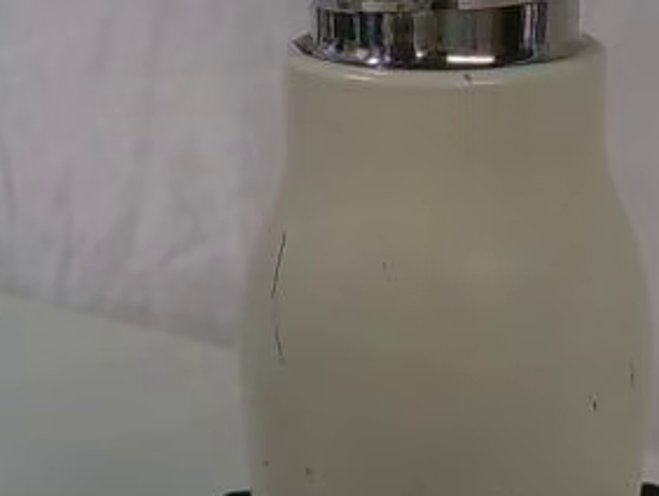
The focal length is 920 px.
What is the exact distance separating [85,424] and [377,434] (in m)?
0.376

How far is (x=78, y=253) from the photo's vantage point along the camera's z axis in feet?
2.233

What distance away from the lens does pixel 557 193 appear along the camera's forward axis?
0.127 m

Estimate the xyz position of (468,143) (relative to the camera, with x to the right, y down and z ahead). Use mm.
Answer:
(19, -14, 122)

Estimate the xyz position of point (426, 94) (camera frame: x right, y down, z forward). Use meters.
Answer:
(0.013, -0.020, 0.120)

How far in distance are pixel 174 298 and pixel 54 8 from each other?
212 mm

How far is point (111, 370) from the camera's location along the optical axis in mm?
538

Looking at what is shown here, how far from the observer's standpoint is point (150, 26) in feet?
1.974

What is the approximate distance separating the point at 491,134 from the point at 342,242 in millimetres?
26

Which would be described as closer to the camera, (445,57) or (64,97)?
(445,57)

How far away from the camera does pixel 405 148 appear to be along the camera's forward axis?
123 mm

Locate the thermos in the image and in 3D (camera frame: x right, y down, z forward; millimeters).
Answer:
[449, 324], at (17, 10, 126)

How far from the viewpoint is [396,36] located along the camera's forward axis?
4.79 inches

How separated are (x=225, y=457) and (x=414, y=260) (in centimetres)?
35.0

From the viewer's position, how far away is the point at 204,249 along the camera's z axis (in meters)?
0.634

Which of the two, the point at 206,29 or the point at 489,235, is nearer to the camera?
the point at 489,235

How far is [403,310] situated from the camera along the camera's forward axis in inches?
4.97

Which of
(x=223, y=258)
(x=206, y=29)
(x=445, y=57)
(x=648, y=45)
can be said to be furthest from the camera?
(x=223, y=258)
